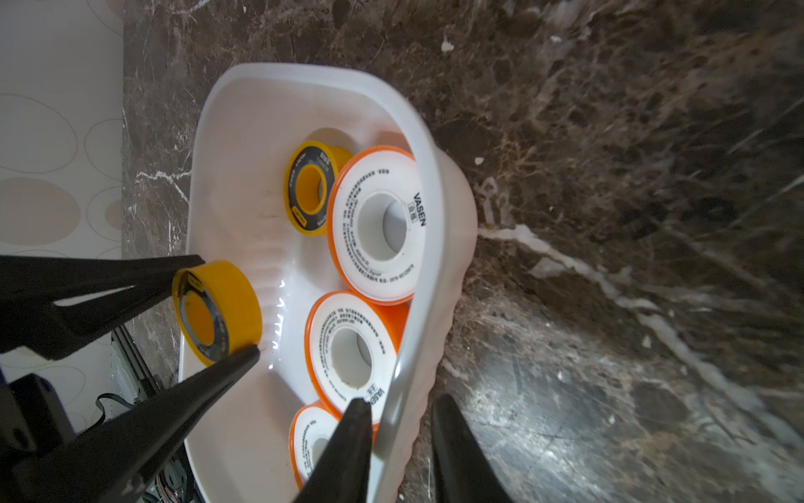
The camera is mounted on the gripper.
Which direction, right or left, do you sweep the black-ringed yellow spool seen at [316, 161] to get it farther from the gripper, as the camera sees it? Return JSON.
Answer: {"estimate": "left"}
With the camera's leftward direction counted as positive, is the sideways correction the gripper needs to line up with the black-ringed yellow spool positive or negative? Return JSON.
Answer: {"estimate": "positive"}
